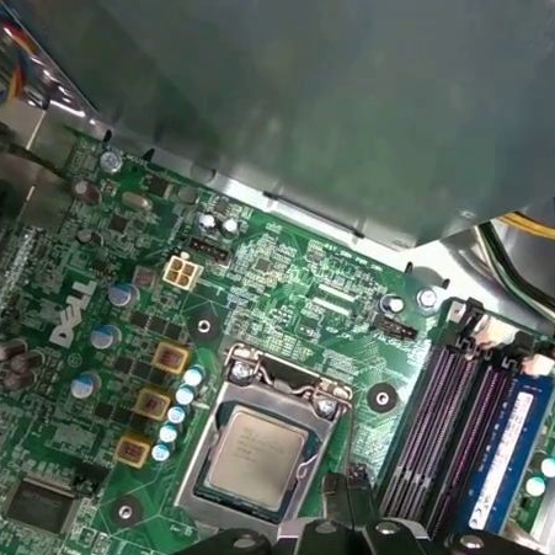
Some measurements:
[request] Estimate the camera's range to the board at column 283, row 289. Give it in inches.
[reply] 7.5 in.
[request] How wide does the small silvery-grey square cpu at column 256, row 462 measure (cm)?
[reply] It's about 3.0 cm across.
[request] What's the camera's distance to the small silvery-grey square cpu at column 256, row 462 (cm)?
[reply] Close to 18.3 cm.
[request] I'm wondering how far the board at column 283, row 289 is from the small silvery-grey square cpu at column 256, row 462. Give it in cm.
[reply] Roughly 6.6 cm.
